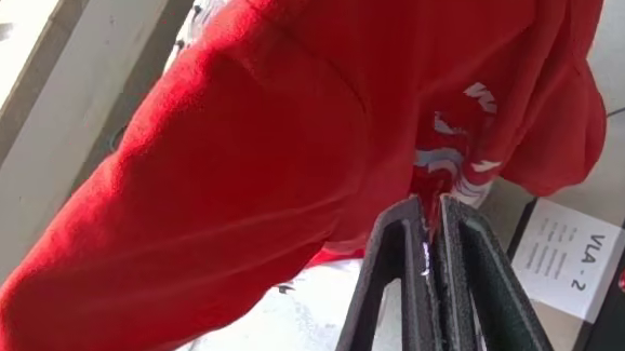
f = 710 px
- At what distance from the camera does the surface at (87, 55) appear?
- 0.984 meters
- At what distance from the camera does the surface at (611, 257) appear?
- 0.696 meters
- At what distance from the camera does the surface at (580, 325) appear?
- 0.687 meters
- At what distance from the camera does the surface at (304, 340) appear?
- 1.011 meters
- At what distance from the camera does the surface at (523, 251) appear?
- 0.718 meters
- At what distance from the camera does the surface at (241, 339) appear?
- 1.035 meters
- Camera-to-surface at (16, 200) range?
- 0.967 meters
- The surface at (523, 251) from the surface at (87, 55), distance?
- 0.631 meters
